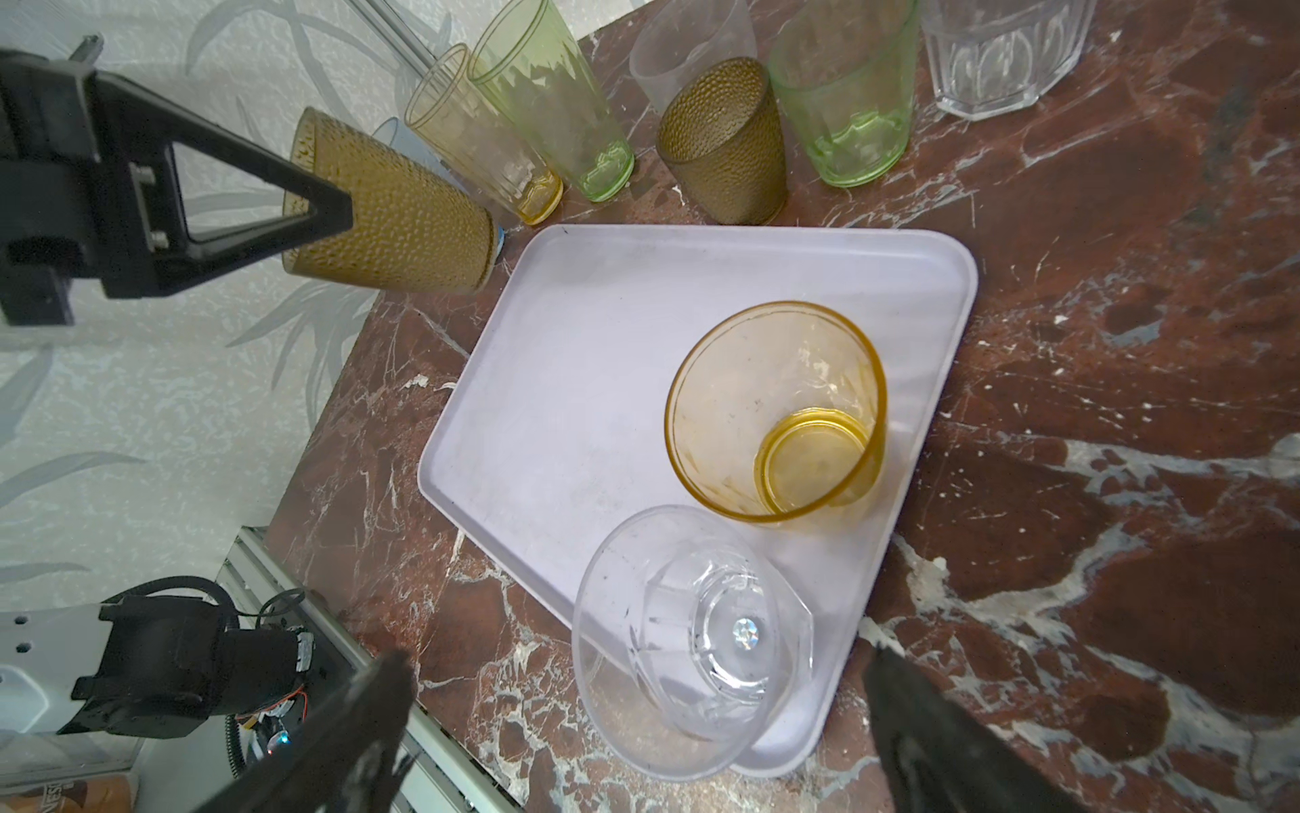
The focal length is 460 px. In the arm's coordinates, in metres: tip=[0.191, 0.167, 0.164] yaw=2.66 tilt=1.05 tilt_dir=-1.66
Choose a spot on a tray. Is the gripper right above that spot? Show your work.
Tray: pixel (544, 461)
Going straight down, the gripper lands at: (822, 666)
Offset right in the image ≈ -0.188 m
Offset up in the image ≈ 0.131 m
Image right, in the arm's axes = (cos(yaw), sin(yaw)) = (cos(2.66), sin(2.66)) = (-0.886, 0.463)
Image up, in the arm's axes = (-sin(yaw), cos(yaw)) = (-0.463, -0.886)
Move = offset right × image right + offset up × image up = -0.188 × (-0.886, 0.463) + 0.131 × (-0.463, -0.886) = (0.106, -0.203) m
New position = tip + move = (0.191, 0.167) + (0.106, -0.203) = (0.297, -0.036) m
Length of the move = √(0.106² + (-0.203)²) = 0.229 m
Lined up (within 0.02 m)? 0.229 ≥ 0.02, so no
